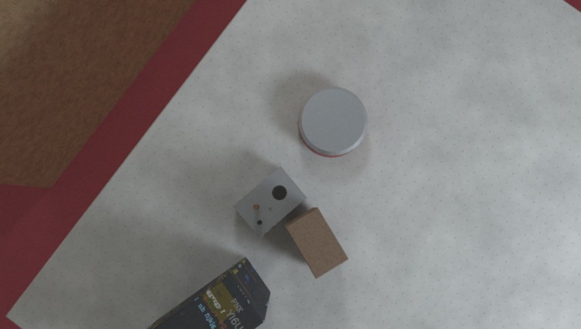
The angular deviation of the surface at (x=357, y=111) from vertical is 90 deg.
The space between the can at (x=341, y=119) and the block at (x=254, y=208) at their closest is 42mm.
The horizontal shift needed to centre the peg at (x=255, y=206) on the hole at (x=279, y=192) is 32mm.
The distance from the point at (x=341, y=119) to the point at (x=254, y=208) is 151mm.
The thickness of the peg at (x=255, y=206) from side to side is 6mm.
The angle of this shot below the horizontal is 85 deg.
